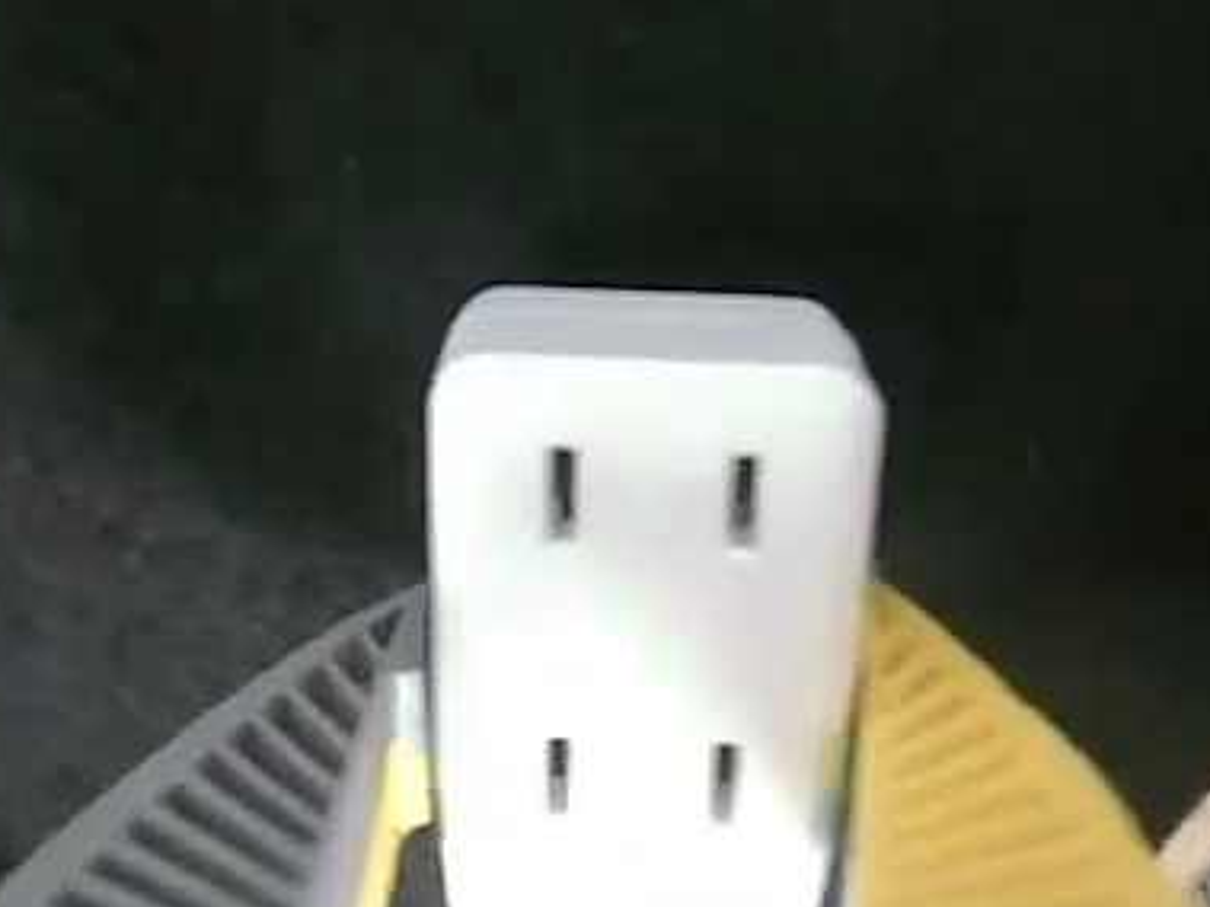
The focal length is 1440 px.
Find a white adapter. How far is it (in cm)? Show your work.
Position in the image: (649, 461)
Opposite edges: (433, 635), (857, 650)
Apparent size = sqrt((857 - 433)**2 + (650 - 635)**2) = 424 px
True size ~ 3.2 cm
Depth = focal length * true size / apparent size = 1440 * 3.2 / 424 = 10.9 cm
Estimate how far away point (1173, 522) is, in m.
0.133
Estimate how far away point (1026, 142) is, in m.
0.118
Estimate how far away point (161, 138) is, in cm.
12.0
